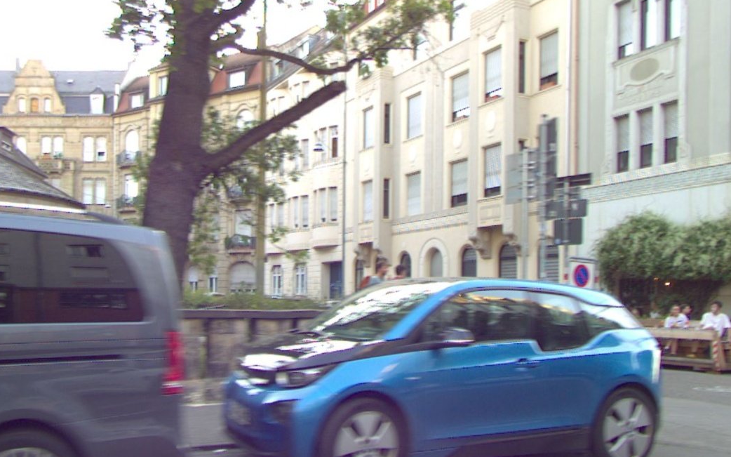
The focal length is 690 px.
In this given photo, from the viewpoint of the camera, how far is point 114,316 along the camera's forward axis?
3815 millimetres

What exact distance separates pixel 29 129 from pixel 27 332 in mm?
60440

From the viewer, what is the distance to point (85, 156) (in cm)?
5712

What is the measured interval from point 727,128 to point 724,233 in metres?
3.08

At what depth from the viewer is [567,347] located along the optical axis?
596 centimetres

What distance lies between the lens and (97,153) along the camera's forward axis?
189 ft

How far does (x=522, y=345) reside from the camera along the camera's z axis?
576cm

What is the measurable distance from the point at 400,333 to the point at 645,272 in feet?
61.1

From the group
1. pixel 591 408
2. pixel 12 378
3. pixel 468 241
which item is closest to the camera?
pixel 12 378

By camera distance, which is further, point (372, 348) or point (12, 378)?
point (372, 348)

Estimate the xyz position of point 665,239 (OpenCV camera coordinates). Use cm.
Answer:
(818, 36, 2083)

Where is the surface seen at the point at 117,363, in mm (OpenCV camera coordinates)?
(-1441, 748, 3820)

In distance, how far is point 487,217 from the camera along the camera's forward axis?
28239 mm

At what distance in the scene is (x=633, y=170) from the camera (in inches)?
935

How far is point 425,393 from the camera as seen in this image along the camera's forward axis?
5.26m

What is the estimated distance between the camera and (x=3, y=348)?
341 centimetres

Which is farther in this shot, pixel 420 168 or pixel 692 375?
pixel 420 168

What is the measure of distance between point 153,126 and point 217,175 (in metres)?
1.87

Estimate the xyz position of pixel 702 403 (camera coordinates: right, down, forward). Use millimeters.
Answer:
(4355, 2232, 9737)

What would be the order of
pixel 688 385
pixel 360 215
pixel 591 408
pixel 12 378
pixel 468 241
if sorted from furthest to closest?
pixel 360 215 > pixel 468 241 > pixel 688 385 > pixel 591 408 > pixel 12 378

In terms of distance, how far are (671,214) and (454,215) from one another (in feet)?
33.3

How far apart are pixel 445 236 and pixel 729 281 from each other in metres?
12.7

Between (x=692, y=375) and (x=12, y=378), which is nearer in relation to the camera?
(x=12, y=378)
